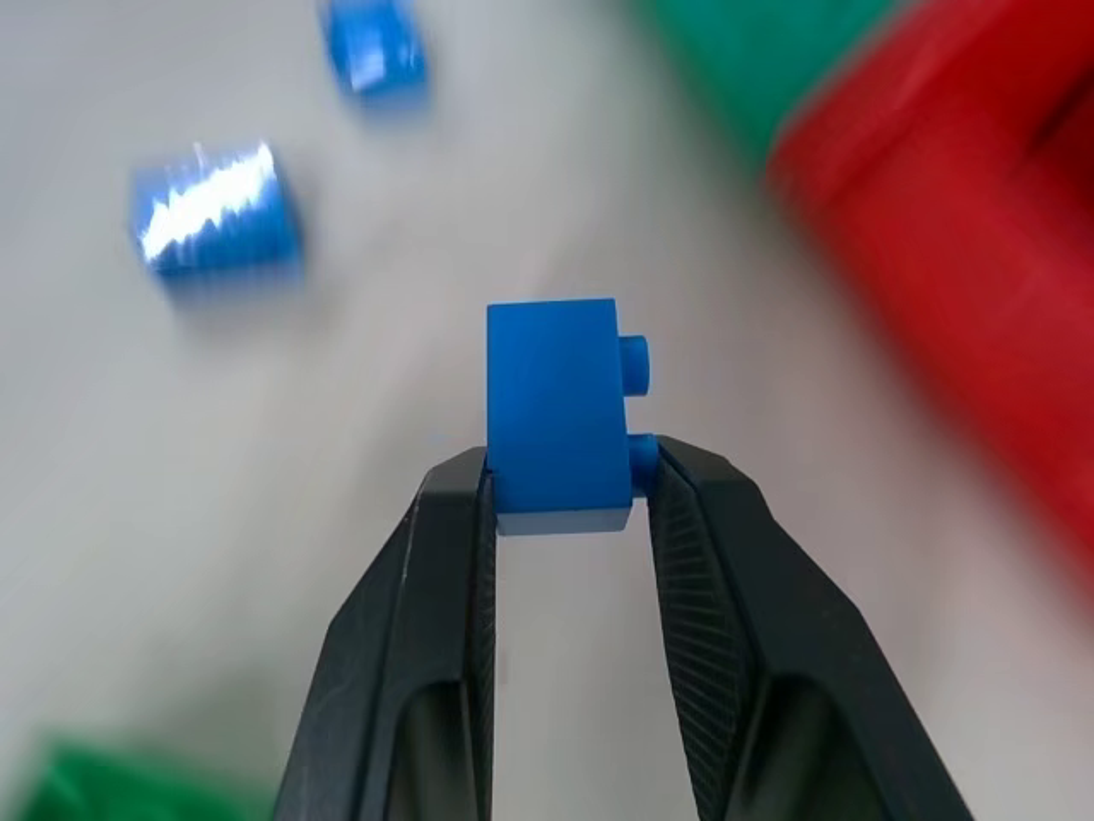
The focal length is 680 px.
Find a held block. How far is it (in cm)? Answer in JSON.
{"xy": [556, 407], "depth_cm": 9.3}
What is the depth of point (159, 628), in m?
0.133
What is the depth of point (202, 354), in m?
0.162
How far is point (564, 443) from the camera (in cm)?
9.1
